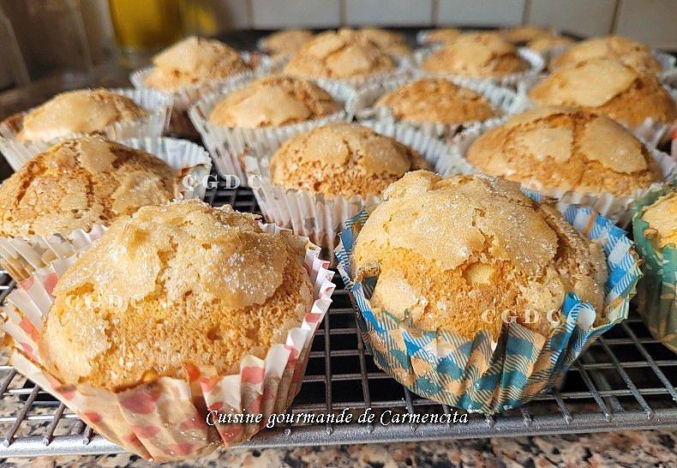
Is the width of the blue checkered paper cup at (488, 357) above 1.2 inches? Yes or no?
Yes
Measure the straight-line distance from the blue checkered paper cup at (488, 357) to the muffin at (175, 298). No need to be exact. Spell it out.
Three inches
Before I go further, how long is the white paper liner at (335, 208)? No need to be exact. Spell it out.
Three inches
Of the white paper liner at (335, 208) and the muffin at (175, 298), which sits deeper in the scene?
The white paper liner
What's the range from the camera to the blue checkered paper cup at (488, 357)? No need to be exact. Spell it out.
Six inches
